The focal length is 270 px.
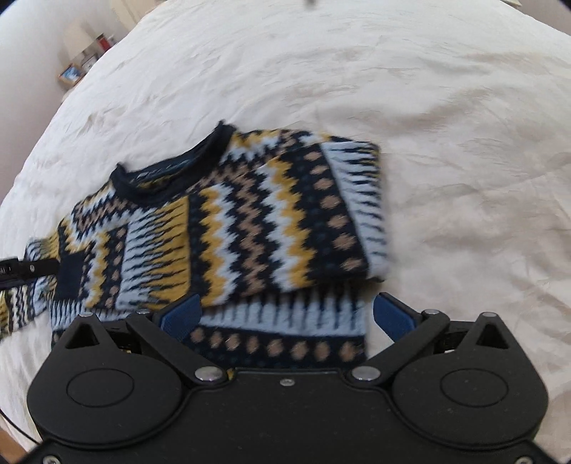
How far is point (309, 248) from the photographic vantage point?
0.20m

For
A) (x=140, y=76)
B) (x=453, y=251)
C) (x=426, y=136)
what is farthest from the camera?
(x=140, y=76)

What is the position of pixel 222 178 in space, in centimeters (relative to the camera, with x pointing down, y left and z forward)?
(-6.3, 7.1, 26.5)

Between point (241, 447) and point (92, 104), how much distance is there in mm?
825

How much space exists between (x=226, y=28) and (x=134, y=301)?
2.126ft

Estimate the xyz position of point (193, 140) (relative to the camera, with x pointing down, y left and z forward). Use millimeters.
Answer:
(-128, 125, 309)

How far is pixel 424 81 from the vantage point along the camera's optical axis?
253 mm

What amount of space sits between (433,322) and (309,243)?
0.13m

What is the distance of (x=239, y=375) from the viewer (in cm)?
5.7

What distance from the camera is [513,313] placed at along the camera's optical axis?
14.1cm

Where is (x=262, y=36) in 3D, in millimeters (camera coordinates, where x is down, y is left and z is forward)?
(-404, 55, 412)

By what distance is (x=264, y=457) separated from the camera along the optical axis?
3.5cm

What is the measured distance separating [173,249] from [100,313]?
11.9cm

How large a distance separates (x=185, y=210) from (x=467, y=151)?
0.925ft

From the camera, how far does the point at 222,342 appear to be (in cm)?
18.9

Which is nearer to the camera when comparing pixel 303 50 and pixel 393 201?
pixel 393 201

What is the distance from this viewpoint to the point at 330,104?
272 millimetres

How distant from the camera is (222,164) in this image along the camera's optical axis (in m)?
0.27

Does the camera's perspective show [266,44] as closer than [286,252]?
No

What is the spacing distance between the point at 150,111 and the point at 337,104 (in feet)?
1.07

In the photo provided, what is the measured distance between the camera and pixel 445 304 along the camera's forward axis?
16.4 cm

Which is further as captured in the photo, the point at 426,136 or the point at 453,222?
the point at 426,136

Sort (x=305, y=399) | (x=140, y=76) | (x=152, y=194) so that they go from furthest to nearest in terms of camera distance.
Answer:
(x=140, y=76)
(x=152, y=194)
(x=305, y=399)
